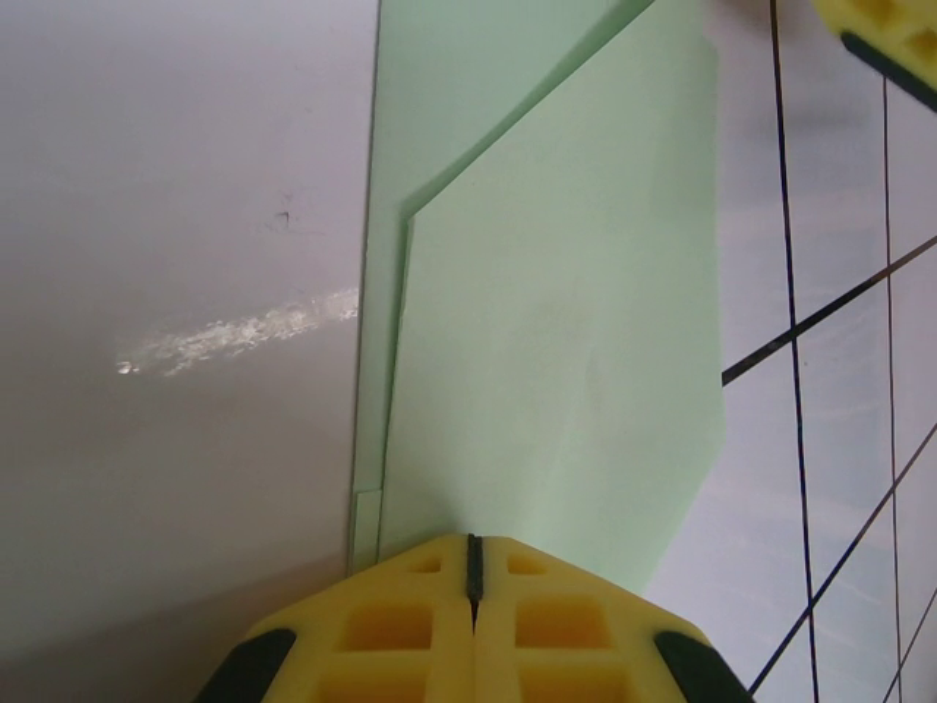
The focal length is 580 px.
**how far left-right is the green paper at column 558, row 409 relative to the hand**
1.6 centimeters to the right

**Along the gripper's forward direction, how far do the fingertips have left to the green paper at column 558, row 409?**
2.6 centimeters

